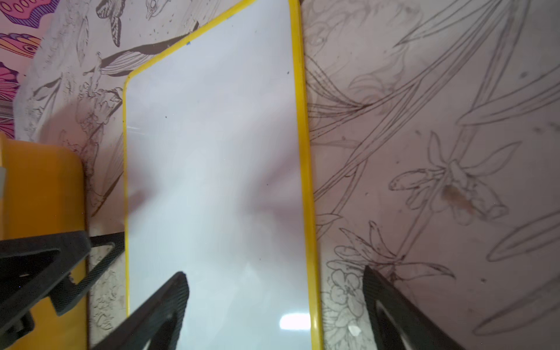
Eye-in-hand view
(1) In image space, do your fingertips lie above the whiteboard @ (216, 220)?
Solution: no
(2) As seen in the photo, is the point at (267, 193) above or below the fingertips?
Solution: above
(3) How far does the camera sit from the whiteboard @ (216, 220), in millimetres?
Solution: 153 mm
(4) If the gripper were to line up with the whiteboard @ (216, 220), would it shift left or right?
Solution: left
